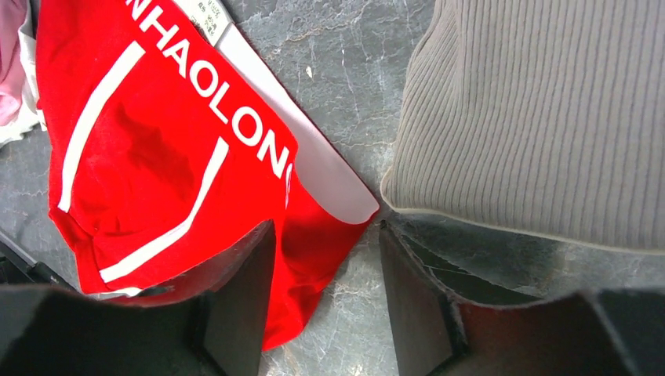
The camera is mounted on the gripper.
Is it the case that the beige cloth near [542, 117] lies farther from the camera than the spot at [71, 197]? no
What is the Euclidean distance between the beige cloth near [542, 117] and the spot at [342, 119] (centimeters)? It's about 9.7 cm.
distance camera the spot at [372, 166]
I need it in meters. It's roughly 0.155 m from the lens.
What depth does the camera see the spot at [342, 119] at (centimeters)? Estimated at 16.1 cm.
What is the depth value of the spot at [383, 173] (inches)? 6.0 in.
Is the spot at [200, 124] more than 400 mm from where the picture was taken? no
